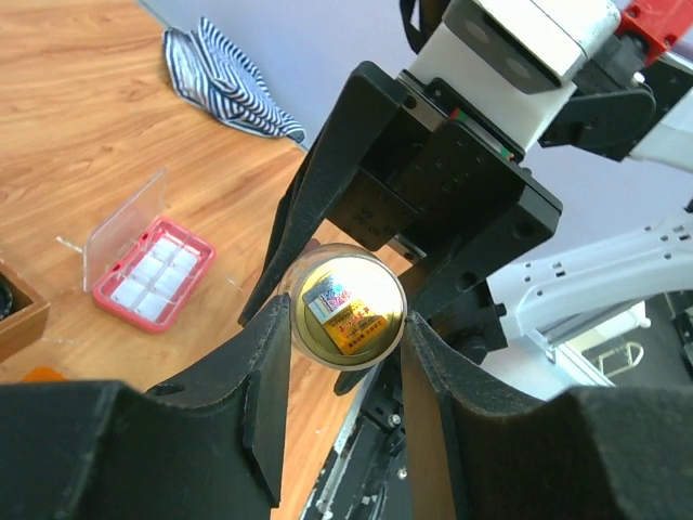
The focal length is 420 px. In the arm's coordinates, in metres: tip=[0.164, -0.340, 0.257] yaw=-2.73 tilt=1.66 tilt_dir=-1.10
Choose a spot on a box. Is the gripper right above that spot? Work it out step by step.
Box: pixel (23, 327)
Spot straight below the gripper: (351, 316)
Error right in the picture ~ -0.125 m
Error up in the picture ~ 0.069 m (measured parallel to the ground, though from here the point appears below the landing spot)
Picture right, in the arm's axes = (cos(yaw), sin(yaw)) = (cos(-2.73), sin(-2.73)) = (-0.916, -0.400)
Picture up, in the arm's axes = (-sin(yaw), cos(yaw)) = (0.400, -0.916)
Move = error right * picture right + error up * picture up = -0.125 * (-0.916, -0.400) + 0.069 * (0.400, -0.916) = (0.142, -0.013) m
New position = tip + move = (0.164, -0.340) + (0.142, -0.013) = (0.306, -0.353) m
Length of the move = sqrt(0.142**2 + (-0.013)**2) = 0.143 m
Lined up (within 0.02 m)? 0.143 >= 0.02, so no
